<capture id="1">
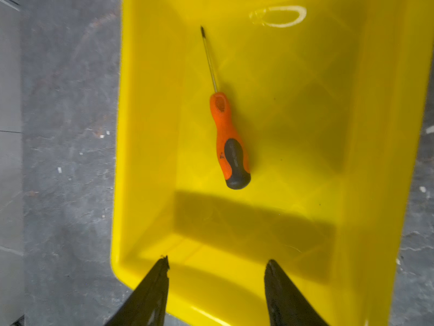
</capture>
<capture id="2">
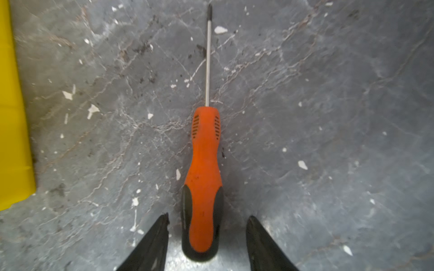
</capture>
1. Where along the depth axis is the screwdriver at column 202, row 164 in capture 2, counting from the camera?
3.5 inches
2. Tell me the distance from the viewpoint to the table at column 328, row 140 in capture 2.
3.9 inches
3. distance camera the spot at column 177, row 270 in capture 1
6.3 inches
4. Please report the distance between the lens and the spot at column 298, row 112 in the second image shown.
4.0 inches
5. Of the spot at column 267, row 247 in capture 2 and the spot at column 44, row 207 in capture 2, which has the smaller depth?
the spot at column 267, row 247 in capture 2
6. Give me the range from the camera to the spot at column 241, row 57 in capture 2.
4.2 inches
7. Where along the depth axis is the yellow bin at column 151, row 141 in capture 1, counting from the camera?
6.6 inches
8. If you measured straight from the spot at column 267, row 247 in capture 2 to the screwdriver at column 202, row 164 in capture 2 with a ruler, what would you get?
1.9 inches
